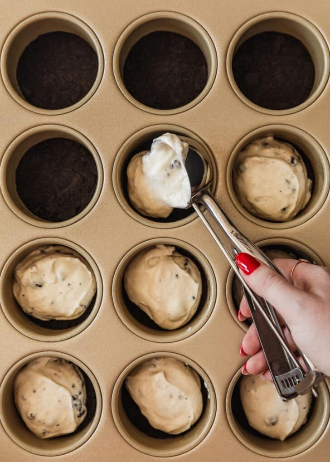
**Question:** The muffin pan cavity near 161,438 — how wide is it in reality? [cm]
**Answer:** 7 cm

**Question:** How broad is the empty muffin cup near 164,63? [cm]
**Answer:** 7 cm

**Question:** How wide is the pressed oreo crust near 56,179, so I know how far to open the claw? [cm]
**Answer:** 6 cm

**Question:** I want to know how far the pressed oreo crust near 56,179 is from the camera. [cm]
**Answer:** 44 cm

